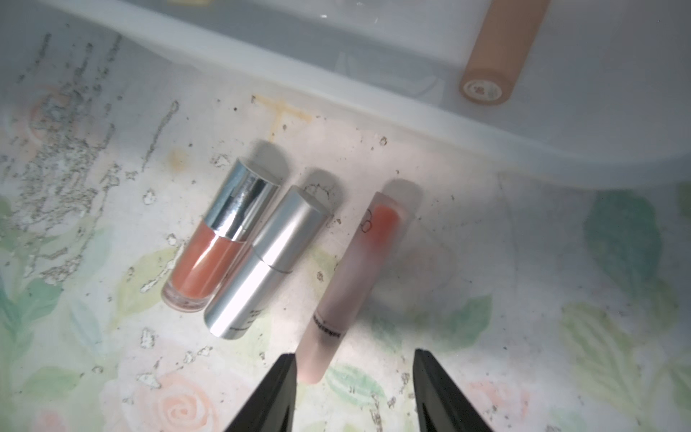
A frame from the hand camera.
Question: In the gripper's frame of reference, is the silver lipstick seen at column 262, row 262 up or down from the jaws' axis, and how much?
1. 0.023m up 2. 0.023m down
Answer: 1.

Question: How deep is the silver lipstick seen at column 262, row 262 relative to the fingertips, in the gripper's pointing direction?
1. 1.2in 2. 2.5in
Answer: 1.

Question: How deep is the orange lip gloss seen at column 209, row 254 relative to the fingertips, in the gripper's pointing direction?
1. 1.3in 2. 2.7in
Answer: 1.

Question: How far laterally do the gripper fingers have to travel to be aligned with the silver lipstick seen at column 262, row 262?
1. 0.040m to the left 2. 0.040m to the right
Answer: 1.

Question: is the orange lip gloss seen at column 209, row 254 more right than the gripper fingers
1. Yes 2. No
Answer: 2.

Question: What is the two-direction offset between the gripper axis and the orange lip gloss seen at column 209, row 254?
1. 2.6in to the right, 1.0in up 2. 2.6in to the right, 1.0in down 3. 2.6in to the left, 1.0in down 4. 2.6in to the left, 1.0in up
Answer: 4.

